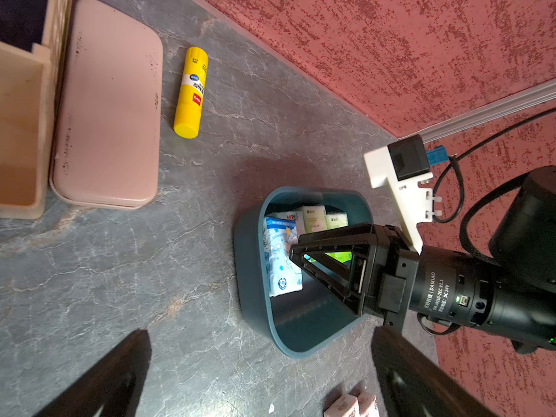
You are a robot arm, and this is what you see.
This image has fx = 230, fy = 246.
Input: Give me the range from the camera to the point at 37,49.
Output: 103 millimetres.
Input: Check the photo: how much farther is the point at 247,269 than the point at 103,77?
Output: 62 millimetres.
Input: Which is the more distant of the point at 329,278 and the point at 340,110?
Output: The point at 340,110.
Input: Which one is more in the foreground, the point at 234,327 or the point at 407,161?
Output: The point at 407,161.
